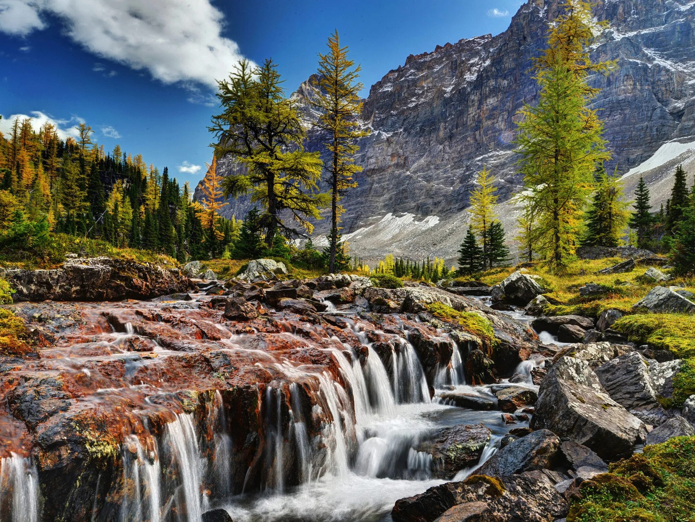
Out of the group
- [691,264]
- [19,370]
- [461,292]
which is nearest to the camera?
[19,370]

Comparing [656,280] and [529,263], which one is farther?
[529,263]

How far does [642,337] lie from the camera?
11162 millimetres

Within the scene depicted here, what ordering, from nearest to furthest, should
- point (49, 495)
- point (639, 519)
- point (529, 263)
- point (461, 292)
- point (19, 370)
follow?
point (639, 519) < point (49, 495) < point (19, 370) < point (461, 292) < point (529, 263)

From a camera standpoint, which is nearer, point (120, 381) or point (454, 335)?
point (120, 381)

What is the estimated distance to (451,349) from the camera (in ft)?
37.1

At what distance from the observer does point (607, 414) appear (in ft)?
21.4

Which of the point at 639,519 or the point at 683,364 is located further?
the point at 683,364

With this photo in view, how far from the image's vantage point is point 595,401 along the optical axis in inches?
272

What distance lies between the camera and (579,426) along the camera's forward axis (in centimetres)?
617

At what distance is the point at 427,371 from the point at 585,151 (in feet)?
77.4

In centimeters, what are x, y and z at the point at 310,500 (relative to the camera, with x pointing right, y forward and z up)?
(-64, 604, -399)

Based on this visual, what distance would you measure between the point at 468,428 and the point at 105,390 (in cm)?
669

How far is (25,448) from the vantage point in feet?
13.1

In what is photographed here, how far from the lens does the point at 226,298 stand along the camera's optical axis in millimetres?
12063

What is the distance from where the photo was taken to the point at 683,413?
246 inches

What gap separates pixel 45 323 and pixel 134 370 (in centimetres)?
312

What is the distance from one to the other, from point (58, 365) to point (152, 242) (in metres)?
59.5

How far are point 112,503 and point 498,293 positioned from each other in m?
23.2

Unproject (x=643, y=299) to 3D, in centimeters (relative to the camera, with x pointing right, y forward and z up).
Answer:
(1079, 1375, -141)

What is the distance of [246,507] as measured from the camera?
559 cm

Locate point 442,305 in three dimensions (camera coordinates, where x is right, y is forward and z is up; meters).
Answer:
(3.77, 14.68, -1.79)

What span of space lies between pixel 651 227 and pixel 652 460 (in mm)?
78700
